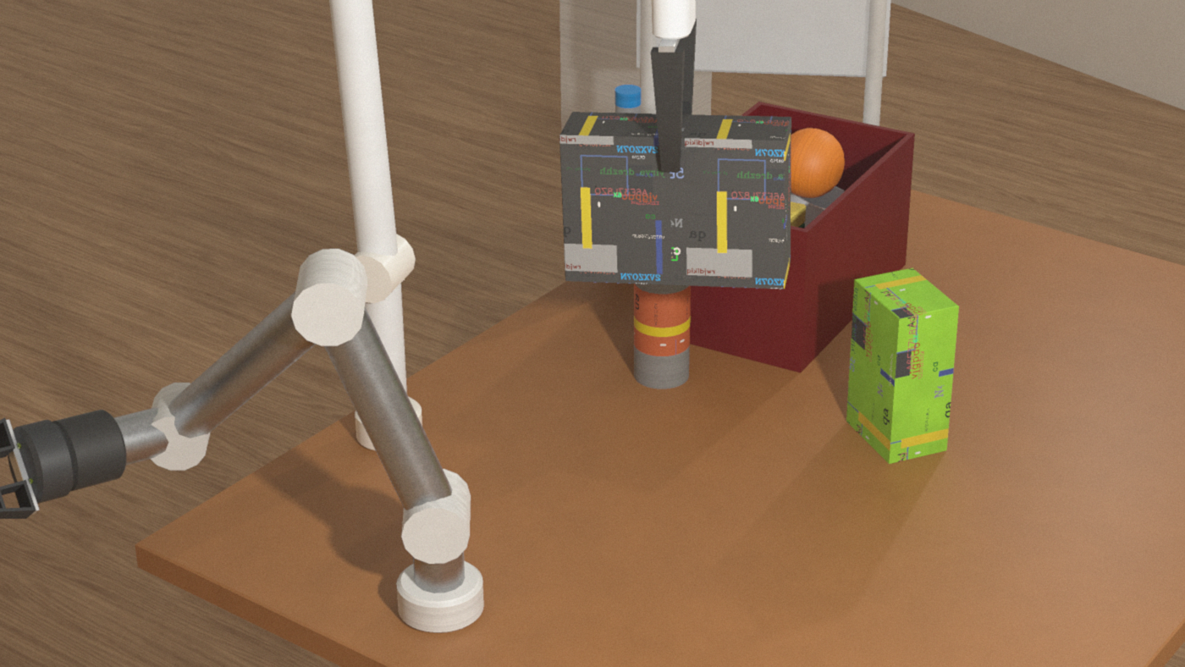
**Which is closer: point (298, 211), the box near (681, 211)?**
box near (681, 211)

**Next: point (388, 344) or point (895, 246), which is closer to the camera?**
point (388, 344)

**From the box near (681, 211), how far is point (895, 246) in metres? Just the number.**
0.63

